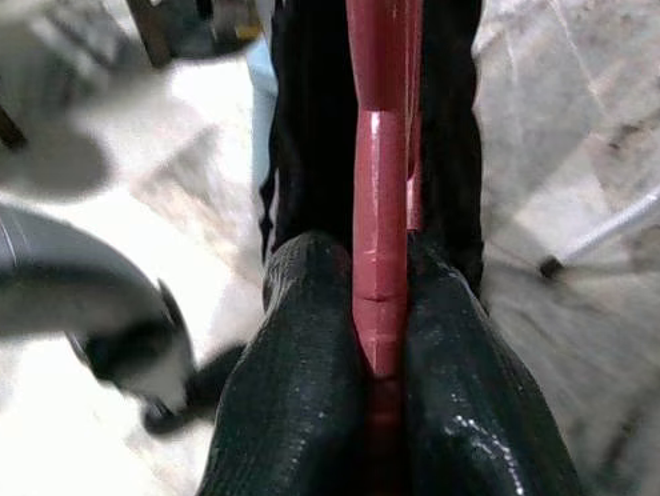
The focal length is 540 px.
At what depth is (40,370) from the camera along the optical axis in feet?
2.787

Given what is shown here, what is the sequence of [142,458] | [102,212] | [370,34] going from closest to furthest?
[370,34], [142,458], [102,212]

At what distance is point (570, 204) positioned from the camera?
0.956 meters

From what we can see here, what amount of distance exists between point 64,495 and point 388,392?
848mm

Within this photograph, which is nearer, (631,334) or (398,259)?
(398,259)

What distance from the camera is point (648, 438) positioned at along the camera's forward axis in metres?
0.818

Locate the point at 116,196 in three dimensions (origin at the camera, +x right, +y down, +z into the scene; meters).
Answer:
(-0.405, -0.098, 1.008)

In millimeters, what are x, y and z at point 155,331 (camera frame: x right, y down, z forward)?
(-155, 73, 479)

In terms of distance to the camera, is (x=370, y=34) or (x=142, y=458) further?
(x=142, y=458)

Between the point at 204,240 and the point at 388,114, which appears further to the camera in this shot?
the point at 204,240

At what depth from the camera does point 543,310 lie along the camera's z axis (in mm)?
872

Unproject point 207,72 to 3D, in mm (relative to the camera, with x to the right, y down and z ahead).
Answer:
(-271, -388, 1163)

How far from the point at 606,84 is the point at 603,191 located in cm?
27.5

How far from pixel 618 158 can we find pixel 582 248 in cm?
25.3

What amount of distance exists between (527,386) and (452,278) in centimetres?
1.7

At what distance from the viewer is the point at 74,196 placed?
1.012 metres

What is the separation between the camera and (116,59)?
120.0 cm

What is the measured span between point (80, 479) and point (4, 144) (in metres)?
0.703

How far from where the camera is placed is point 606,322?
866 millimetres

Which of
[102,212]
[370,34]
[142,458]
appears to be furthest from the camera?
[102,212]

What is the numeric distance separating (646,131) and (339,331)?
3.828 ft

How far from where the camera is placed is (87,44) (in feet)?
4.045

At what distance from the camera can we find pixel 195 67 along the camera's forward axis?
1172mm
